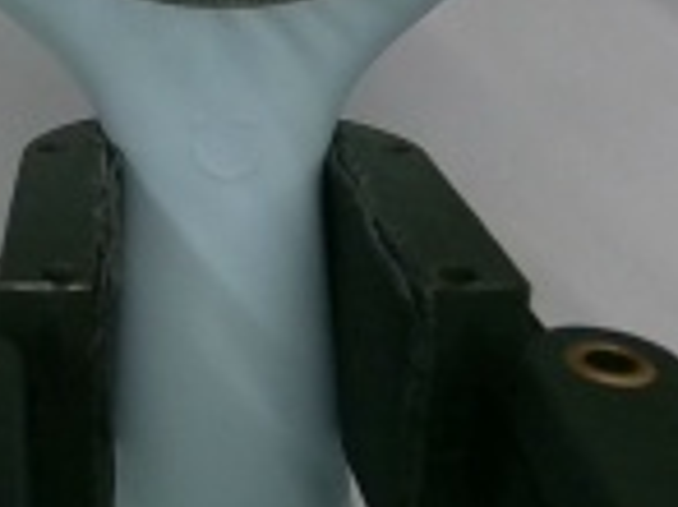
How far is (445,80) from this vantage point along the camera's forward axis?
17.4 centimetres

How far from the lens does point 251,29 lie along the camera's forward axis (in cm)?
8.2

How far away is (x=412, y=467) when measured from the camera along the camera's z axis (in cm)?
7.3

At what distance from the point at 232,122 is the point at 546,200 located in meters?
0.093

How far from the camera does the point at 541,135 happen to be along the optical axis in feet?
0.567

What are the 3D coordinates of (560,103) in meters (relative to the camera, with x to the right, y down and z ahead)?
(0.036, -0.025, 0.176)

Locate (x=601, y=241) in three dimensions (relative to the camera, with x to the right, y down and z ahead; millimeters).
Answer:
(39, -2, 166)

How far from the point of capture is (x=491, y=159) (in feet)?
0.553

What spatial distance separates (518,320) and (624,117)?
114 mm

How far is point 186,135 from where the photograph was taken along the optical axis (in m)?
0.082

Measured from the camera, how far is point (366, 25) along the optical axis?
0.284ft

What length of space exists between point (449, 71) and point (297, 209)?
0.313 feet

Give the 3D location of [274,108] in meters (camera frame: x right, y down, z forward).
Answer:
(-0.006, -0.012, 0.085)

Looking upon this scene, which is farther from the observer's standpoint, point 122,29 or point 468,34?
point 468,34

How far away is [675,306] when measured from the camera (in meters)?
0.164

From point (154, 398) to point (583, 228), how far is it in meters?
0.102

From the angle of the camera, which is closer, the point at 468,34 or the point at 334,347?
the point at 334,347

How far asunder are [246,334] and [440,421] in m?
0.017

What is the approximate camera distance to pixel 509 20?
18.2cm
